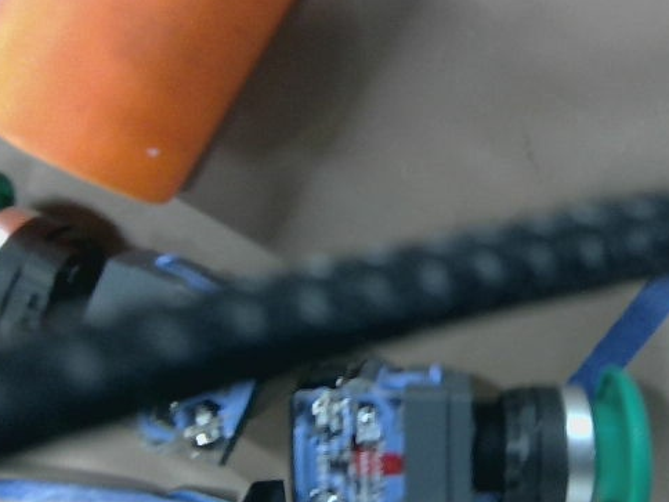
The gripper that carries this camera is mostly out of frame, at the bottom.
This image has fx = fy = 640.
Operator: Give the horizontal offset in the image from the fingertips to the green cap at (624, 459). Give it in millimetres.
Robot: 33 to the right
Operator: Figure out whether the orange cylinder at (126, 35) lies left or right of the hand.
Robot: left
